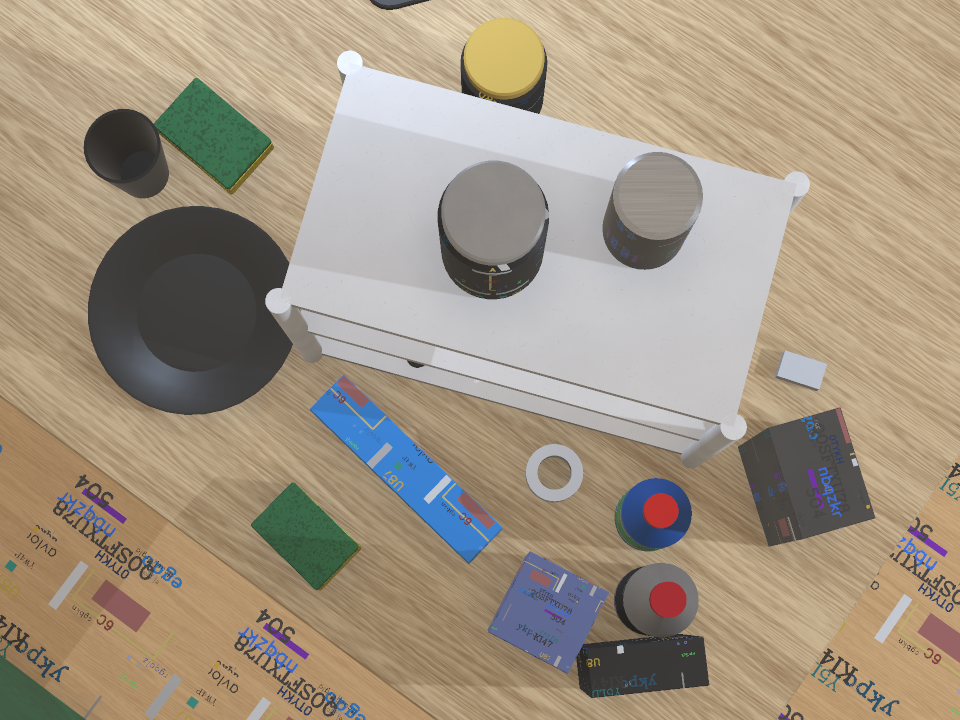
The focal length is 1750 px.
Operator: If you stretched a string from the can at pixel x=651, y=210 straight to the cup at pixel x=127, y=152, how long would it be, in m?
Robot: Around 0.62 m, point to point.
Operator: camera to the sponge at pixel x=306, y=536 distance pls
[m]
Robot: It's roughly 1.61 m from the lens.
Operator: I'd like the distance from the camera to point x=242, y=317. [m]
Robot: Point x=242, y=317 sits about 1.67 m away.
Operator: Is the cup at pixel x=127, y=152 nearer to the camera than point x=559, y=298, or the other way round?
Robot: Point x=559, y=298, by the look of it.
